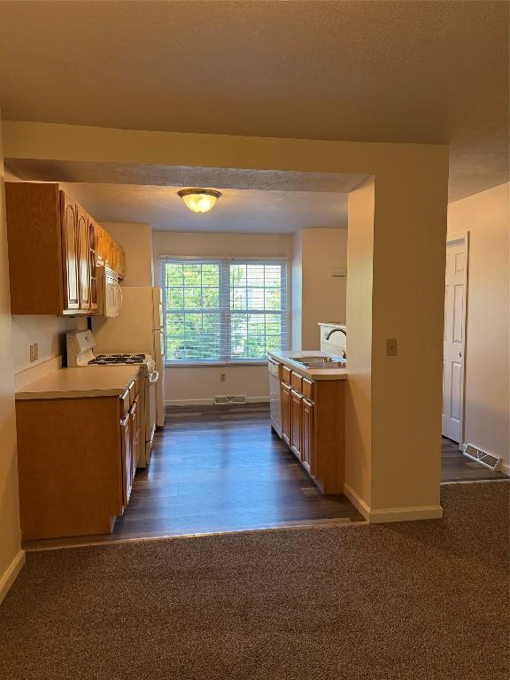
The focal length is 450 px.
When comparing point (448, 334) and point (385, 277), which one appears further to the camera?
point (448, 334)

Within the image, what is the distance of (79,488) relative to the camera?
107 inches

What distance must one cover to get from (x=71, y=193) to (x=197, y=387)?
3269mm

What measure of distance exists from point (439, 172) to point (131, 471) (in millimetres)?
2870

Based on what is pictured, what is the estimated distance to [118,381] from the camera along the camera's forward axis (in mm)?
3014

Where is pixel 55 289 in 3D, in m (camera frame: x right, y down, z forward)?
(-1.15, -0.29, 2.60)

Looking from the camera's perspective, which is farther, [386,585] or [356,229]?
[356,229]

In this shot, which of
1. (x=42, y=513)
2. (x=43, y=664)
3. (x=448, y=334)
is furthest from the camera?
(x=448, y=334)

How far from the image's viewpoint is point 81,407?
2.68 m

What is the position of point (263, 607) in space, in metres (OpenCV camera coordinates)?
(0.04, 1.24, 2.09)

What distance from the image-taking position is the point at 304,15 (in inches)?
61.5

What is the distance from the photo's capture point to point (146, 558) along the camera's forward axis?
251 centimetres

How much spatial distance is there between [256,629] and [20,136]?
2.71m

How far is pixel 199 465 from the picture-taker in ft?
13.1

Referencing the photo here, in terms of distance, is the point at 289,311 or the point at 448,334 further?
the point at 289,311

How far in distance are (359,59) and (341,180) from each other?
42.0 inches

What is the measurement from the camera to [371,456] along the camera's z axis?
2920 millimetres

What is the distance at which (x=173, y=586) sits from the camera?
2248 mm

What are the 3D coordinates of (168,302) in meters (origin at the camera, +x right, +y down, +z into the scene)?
(-1.21, -0.53, 6.33)

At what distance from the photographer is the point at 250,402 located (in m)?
6.53

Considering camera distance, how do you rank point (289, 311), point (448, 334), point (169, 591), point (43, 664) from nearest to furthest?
point (43, 664) < point (169, 591) < point (448, 334) < point (289, 311)

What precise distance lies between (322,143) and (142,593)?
264cm

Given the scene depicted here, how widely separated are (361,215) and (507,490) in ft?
7.64
